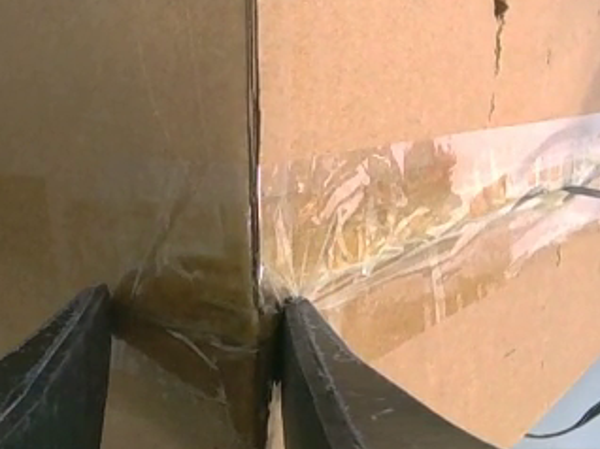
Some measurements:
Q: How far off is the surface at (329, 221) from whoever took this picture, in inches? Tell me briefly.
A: 5.9 in.
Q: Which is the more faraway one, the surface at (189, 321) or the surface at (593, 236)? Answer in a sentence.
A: The surface at (593, 236) lies farther out.
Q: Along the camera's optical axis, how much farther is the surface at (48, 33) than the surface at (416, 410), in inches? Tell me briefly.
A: 2.4 in more distance.
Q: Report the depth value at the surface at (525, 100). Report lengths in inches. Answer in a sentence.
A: It's 9.2 in away.
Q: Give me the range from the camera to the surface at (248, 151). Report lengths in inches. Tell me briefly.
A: Depth: 4.9 in.
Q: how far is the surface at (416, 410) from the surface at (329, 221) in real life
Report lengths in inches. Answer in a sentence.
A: I get 2.5 in.
